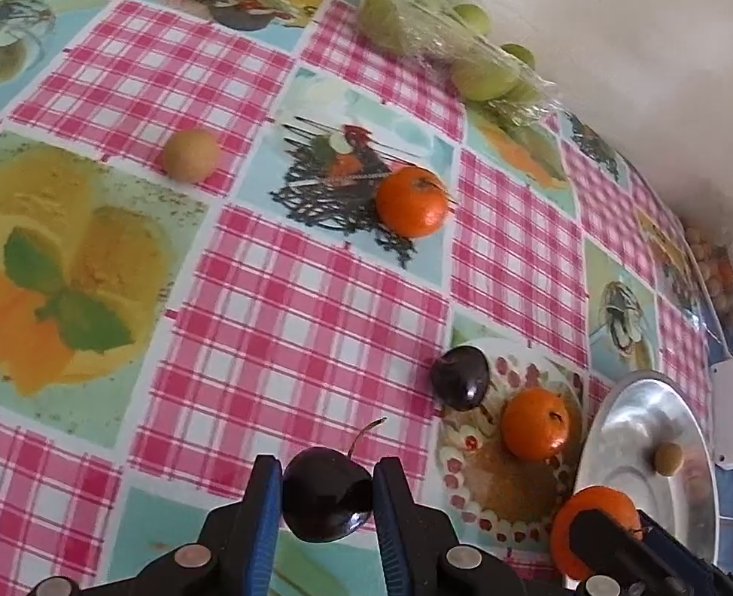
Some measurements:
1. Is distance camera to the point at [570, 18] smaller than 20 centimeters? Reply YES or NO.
NO
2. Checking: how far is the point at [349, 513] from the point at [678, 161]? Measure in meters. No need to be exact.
0.58 meters
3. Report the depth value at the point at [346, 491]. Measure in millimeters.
112 millimeters
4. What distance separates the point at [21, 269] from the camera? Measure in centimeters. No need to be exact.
14 centimeters
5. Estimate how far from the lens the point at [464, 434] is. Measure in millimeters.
215 millimeters
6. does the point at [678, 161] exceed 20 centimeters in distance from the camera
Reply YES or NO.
YES
